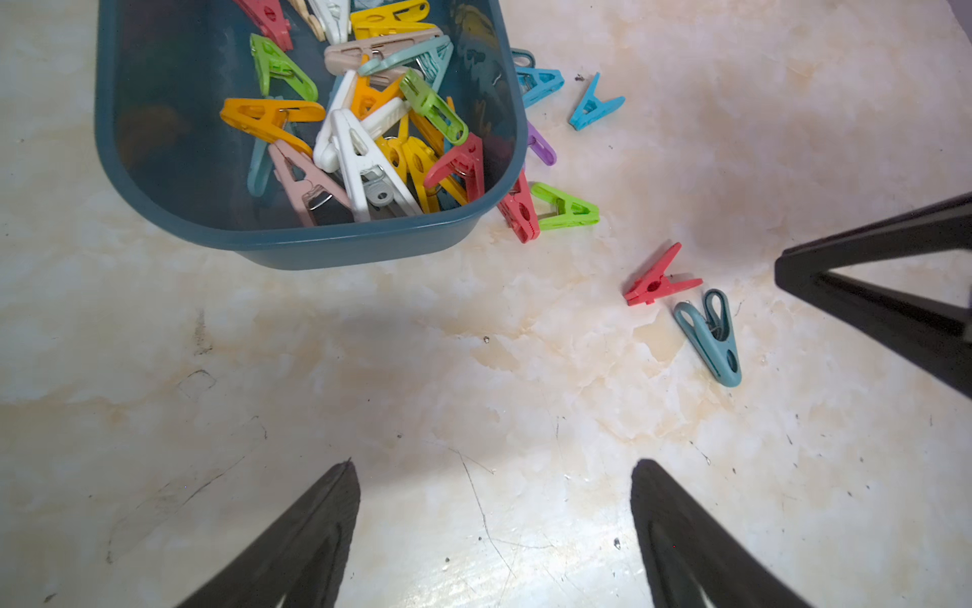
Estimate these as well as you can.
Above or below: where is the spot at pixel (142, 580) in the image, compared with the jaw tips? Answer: below
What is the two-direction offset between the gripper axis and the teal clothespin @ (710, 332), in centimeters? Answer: right 14.9 cm, then down 3.6 cm
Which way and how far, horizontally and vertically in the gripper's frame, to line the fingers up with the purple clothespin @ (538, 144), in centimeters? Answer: right 3.5 cm, then up 6.8 cm
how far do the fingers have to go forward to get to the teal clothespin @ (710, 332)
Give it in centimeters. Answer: 13.0 cm
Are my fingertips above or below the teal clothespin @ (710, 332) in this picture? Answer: below
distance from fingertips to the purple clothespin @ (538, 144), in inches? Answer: 8.1 in
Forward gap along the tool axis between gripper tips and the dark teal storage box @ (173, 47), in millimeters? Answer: 131 mm
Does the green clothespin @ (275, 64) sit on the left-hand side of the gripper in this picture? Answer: yes
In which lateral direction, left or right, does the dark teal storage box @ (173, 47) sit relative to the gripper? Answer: left
